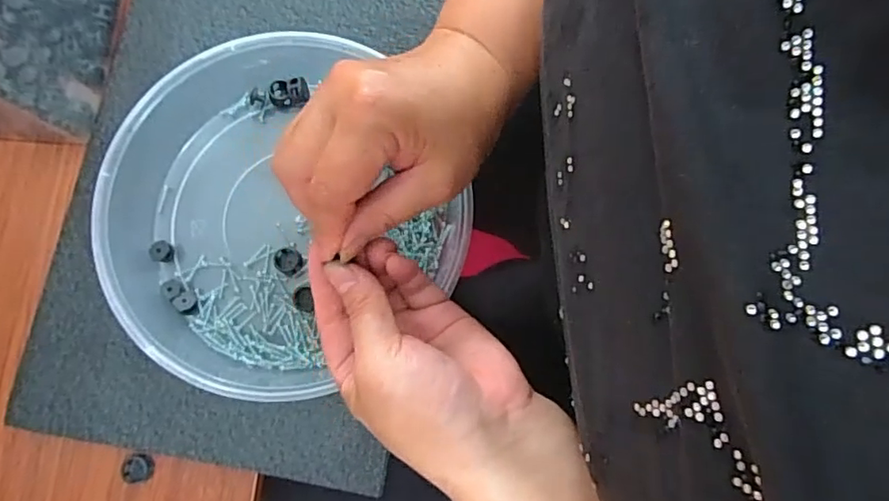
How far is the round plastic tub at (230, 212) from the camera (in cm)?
37.6
